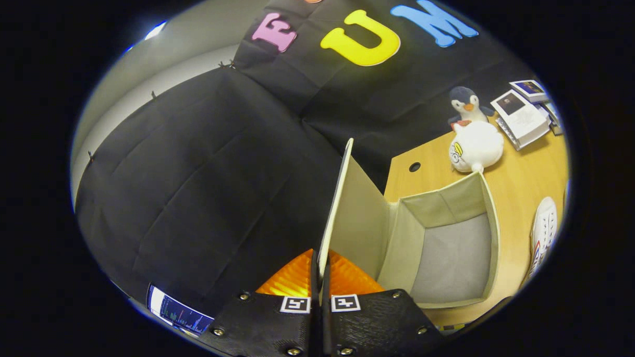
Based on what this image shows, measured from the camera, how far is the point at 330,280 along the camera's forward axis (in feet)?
0.293

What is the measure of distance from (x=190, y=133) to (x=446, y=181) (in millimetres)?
1029

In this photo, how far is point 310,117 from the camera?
36.80 inches

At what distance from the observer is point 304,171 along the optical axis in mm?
887

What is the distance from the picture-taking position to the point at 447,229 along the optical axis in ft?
1.025

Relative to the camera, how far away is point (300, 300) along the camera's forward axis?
63mm

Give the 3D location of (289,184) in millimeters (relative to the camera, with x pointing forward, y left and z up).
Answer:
(829, 137, -32)

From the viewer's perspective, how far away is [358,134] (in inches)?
34.52

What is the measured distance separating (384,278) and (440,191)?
21.2cm

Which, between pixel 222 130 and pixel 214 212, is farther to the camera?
pixel 222 130

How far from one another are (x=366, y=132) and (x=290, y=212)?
0.607 metres

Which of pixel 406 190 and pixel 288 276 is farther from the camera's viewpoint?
pixel 406 190

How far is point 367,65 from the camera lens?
0.555m

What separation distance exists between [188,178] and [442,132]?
1128 mm

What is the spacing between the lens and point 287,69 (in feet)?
2.421

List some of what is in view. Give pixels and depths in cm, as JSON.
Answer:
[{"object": "beige fabric storage box", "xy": [450, 239], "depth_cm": 28.7}]

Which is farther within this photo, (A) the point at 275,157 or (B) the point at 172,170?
(A) the point at 275,157

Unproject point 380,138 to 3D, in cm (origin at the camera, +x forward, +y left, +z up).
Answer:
(82.7, -32.5, 24.1)
